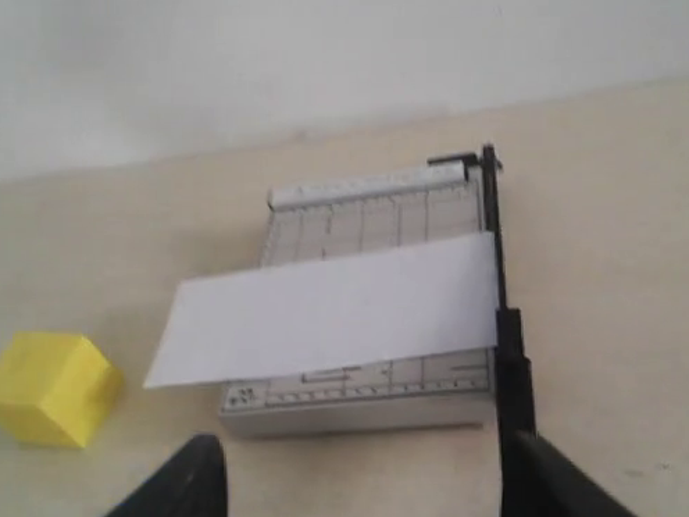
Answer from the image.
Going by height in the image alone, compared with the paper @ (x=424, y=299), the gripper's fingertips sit lower.
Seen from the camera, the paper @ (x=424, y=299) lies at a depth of 46.4 centimeters.
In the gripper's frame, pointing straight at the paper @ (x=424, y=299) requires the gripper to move down.
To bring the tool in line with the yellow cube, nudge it left.
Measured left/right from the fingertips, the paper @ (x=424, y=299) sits 4.2 centimeters to the right.
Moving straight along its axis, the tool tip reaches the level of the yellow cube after 31.1 centimeters.
